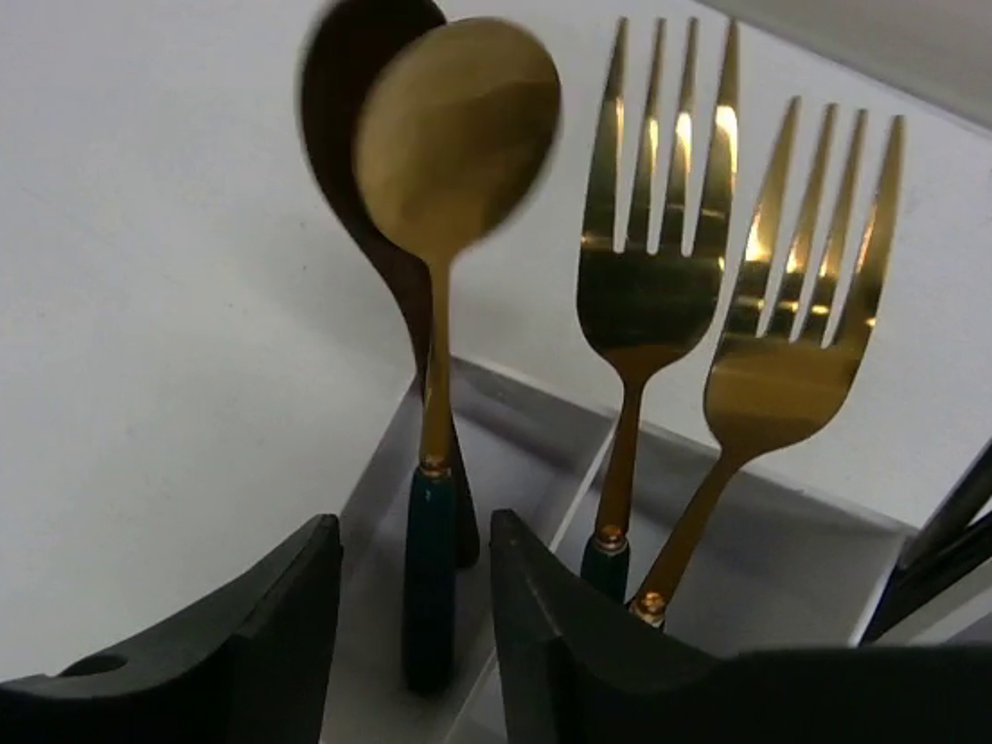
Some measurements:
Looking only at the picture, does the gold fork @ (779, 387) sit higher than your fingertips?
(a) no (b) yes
(b)
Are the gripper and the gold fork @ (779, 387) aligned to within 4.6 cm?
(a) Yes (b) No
(b)
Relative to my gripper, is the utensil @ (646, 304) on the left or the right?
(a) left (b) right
(b)
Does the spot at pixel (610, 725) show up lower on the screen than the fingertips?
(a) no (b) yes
(b)
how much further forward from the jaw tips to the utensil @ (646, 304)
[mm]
18 mm
